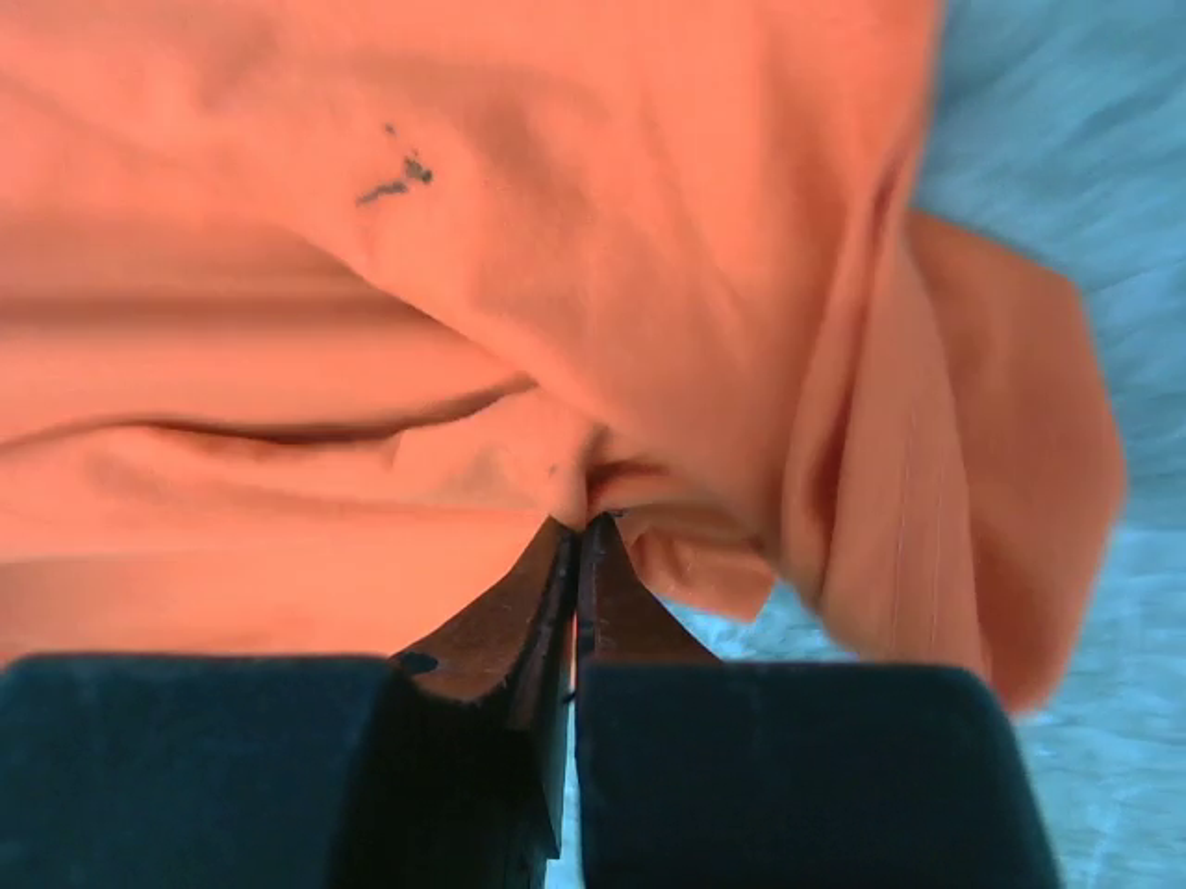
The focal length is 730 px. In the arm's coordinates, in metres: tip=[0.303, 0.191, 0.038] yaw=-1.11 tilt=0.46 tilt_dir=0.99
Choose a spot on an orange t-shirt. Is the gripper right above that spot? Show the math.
Orange t-shirt: pixel (380, 286)
Spot straight below the gripper: (596, 502)
Gap right in the picture: about -0.042 m
Gap up in the picture: about 0.046 m
Picture right, in the arm's axes = (cos(yaw), sin(yaw)) = (cos(-1.11), sin(-1.11)) = (0.445, -0.896)
Picture up, in the arm's axes = (-sin(yaw), cos(yaw)) = (0.896, 0.445)
Move = gap right * picture right + gap up * picture up = -0.042 * (0.445, -0.896) + 0.046 * (0.896, 0.445) = (0.023, 0.058) m
Goal = tip + move = (0.303, 0.191) + (0.023, 0.058) = (0.326, 0.249) m
Distance to move = sqrt(0.023^2 + 0.058^2) = 0.062 m
Lined up (within 0.02 m)? 0.062 >= 0.02, so no
